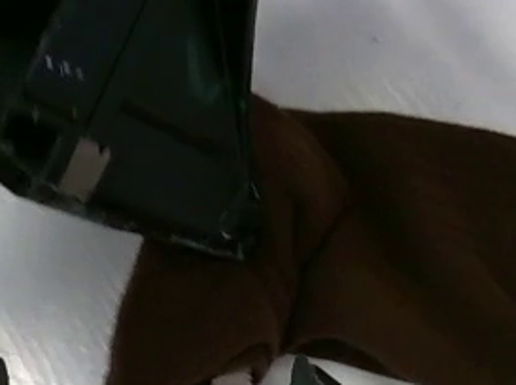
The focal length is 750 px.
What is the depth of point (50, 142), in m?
0.115
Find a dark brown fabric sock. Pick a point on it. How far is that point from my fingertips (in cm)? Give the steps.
Where the fingertips would meet: pixel (145, 381), depth ~ 14.9 cm
Dark brown fabric sock: pixel (499, 272), depth ~ 20.9 cm
Forward = object depth - fingertip depth = 20.9 - 14.9 = 6.0 cm
Right of the fingertips ~ 9.8 cm
Down from the fingertips ~ -2.3 cm
Total distance = sqrt(forward**2 + right**2 + down**2) = sqrt(6.0**2 + 9.8**2 + (-2.3)**2) = 11.7 cm
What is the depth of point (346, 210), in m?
0.215
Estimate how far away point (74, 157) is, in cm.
11.3
